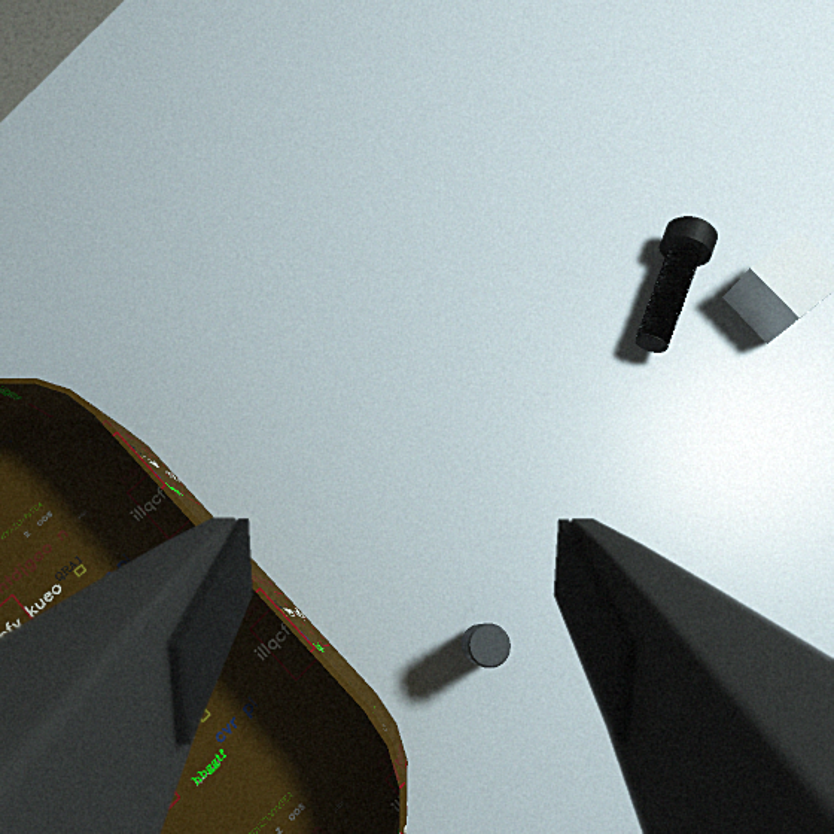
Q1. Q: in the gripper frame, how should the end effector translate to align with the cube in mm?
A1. 170 mm to the right and 29 mm up to line up with the cube.

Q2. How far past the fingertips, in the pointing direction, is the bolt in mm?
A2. Approx. 234 mm.

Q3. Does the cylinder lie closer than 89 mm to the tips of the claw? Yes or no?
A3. No.

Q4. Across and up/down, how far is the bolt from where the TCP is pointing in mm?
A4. About 127 mm to the right and 31 mm up.

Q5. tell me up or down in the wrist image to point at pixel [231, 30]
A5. Shift up, then it points at pixel [231, 30].

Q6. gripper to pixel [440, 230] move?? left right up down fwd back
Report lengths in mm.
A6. Go 18 mm to the right, 53 mm up and 269 mm forward.

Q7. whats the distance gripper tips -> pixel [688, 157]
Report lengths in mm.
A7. 338 mm in a straight line.

